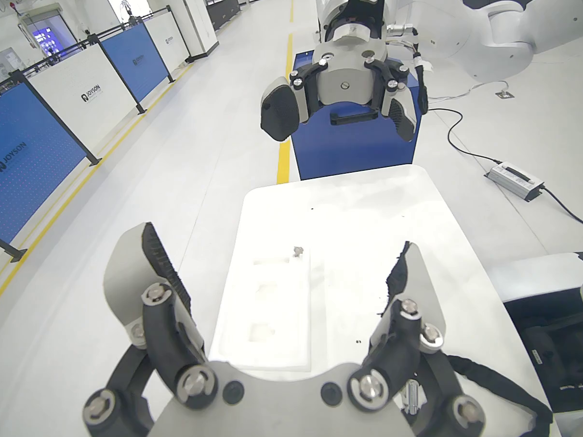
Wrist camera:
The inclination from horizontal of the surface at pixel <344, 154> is 89°.
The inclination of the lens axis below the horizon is 45°.
